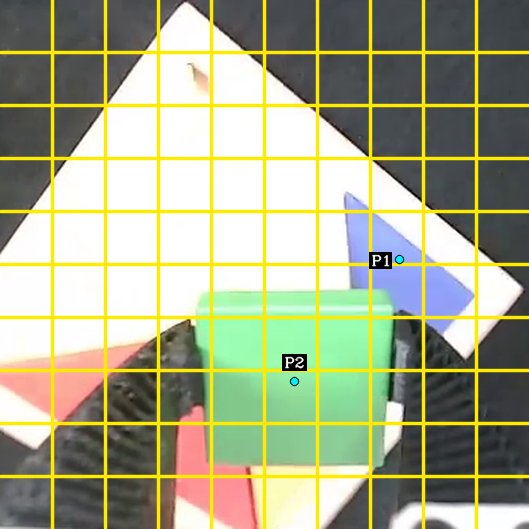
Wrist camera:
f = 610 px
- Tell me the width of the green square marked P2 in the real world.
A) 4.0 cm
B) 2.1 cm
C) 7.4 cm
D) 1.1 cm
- A
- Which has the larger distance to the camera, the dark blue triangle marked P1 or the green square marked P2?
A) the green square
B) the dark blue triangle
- B
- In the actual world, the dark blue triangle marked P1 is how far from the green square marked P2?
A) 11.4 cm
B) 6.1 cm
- B
